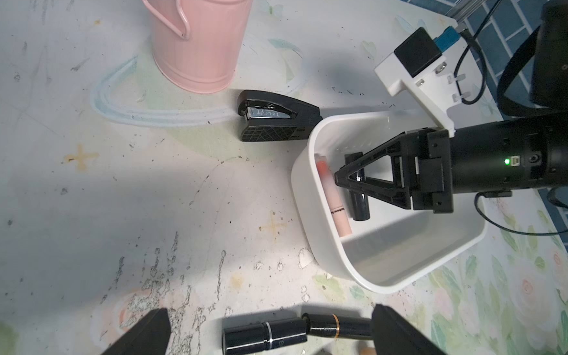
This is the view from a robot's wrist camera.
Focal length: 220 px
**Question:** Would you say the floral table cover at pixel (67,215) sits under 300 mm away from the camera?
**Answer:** Yes.

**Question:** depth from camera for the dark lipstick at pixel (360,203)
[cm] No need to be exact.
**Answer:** 27

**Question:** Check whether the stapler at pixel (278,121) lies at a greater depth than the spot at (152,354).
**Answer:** Yes.

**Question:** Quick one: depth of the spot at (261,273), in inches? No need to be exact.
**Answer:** 8

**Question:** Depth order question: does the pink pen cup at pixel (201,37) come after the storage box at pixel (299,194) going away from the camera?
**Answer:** No.

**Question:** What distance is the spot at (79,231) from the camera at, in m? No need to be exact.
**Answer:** 0.16

